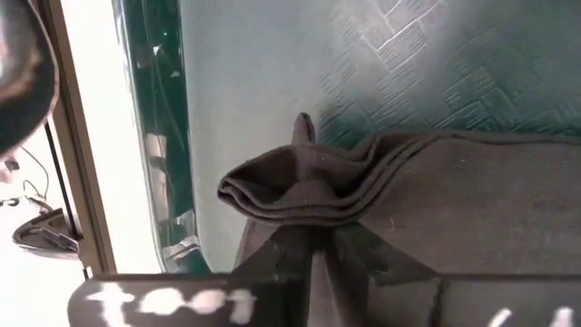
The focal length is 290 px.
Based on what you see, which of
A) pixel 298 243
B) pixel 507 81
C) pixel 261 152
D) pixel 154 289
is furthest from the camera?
pixel 261 152

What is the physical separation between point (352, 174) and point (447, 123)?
4.0 centimetres

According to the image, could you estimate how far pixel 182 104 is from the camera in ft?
0.535

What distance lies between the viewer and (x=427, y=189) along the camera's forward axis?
10.9 cm

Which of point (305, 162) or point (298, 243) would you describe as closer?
point (298, 243)

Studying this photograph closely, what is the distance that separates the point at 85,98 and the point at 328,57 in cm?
17.8

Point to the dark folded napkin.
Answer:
[381, 196]

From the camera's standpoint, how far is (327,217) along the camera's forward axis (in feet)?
0.298

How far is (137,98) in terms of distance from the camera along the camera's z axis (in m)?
0.153

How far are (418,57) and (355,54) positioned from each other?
0.078 feet

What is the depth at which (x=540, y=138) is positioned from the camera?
0.095 m

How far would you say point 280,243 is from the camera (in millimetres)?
73

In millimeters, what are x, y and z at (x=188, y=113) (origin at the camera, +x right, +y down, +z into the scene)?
(-59, -30, 165)

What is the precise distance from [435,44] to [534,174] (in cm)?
5.5

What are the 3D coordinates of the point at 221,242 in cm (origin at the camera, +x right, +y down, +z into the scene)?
(-4.6, 4.8, 18.7)

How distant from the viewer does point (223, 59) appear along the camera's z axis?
0.145 metres

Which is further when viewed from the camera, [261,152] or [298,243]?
[261,152]

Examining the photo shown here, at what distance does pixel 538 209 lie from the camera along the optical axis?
10.0 centimetres
